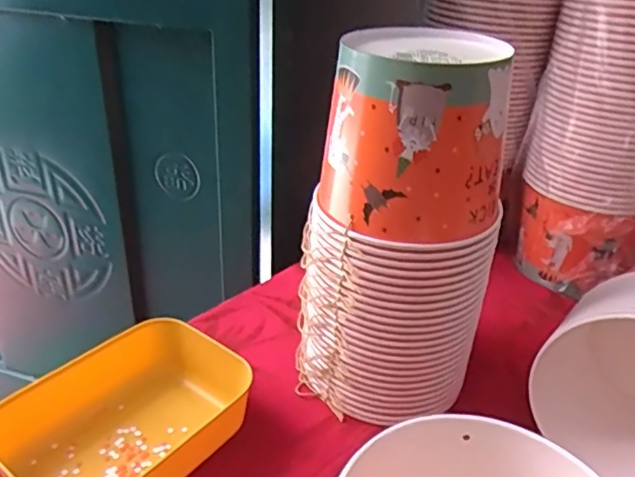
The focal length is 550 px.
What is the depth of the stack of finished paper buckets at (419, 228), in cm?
47.9
